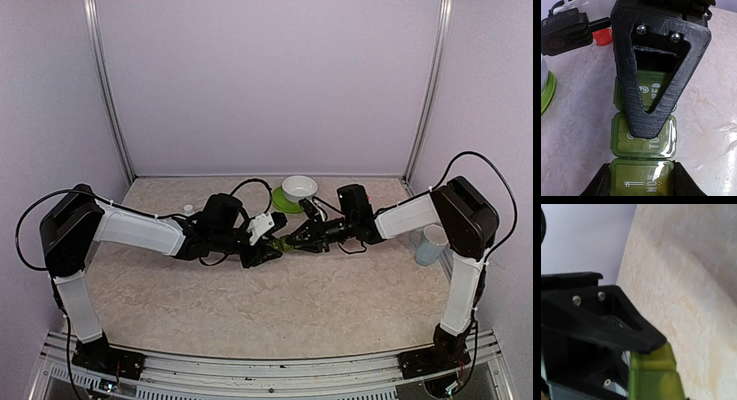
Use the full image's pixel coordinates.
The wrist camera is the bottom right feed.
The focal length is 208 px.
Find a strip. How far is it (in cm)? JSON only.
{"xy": [651, 376], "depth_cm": 9.2}
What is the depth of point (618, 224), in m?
0.661
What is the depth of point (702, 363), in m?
0.228
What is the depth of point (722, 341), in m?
0.204
